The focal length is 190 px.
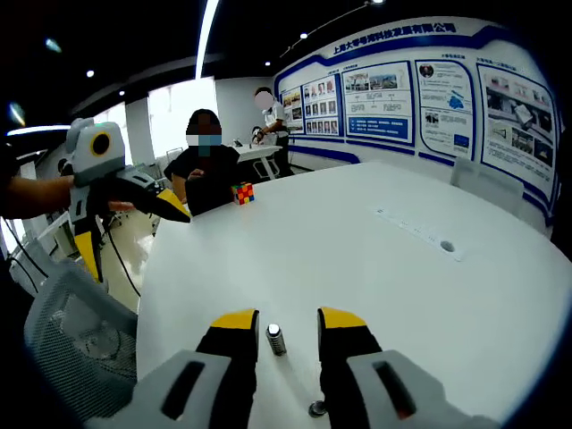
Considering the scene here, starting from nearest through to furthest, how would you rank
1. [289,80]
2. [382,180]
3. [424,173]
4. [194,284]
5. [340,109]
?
1. [194,284]
2. [382,180]
3. [424,173]
4. [340,109]
5. [289,80]

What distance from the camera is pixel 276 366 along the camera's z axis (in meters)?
0.166

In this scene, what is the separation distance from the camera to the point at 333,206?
522 mm

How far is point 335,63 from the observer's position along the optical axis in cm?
212.2

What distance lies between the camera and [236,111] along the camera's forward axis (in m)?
3.920

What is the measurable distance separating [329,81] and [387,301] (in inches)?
129.77

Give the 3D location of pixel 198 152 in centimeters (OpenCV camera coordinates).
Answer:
(-48.1, -36.8, 87.9)

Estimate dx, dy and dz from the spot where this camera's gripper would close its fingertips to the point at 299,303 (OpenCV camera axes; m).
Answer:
(0.011, 0.054, 0.123)

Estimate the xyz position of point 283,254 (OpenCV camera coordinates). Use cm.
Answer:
(-1.0, 6.2, 35.2)

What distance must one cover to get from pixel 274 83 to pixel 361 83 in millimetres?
2917

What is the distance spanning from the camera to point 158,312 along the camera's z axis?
0.228 m

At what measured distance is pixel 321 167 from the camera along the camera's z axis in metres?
3.502

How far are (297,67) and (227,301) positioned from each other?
423.4 cm

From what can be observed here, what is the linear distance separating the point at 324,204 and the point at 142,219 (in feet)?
11.118

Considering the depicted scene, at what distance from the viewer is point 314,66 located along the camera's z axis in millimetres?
2536

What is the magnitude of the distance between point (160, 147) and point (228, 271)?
15.288 feet

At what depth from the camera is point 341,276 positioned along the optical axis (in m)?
0.287

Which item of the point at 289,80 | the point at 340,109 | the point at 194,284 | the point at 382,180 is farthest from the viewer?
the point at 289,80

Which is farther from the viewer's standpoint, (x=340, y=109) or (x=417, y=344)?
(x=340, y=109)

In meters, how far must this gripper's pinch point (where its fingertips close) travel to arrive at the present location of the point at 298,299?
0.140

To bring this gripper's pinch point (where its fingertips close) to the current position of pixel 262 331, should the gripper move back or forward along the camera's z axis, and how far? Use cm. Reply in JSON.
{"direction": "forward", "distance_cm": 8.6}

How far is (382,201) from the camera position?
528 mm

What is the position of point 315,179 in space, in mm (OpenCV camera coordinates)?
(112, -175, 768)

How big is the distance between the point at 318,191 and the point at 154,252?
53.7cm

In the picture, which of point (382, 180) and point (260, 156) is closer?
point (382, 180)

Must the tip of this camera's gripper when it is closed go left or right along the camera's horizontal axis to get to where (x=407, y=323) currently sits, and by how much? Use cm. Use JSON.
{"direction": "right", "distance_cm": 15.2}

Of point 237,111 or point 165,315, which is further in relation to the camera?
point 237,111
